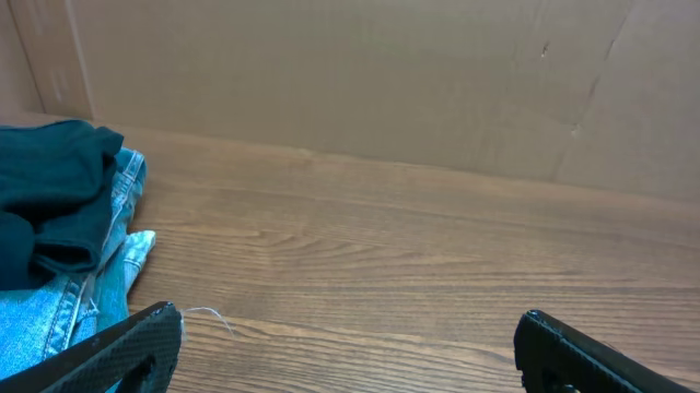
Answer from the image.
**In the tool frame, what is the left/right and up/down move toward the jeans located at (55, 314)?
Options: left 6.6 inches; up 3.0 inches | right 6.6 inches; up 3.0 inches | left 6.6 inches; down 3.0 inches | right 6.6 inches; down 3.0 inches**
left 6.6 inches; down 3.0 inches

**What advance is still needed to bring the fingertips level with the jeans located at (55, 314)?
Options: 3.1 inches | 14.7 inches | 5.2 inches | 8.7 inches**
3.1 inches

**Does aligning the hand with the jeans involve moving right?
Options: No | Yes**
No

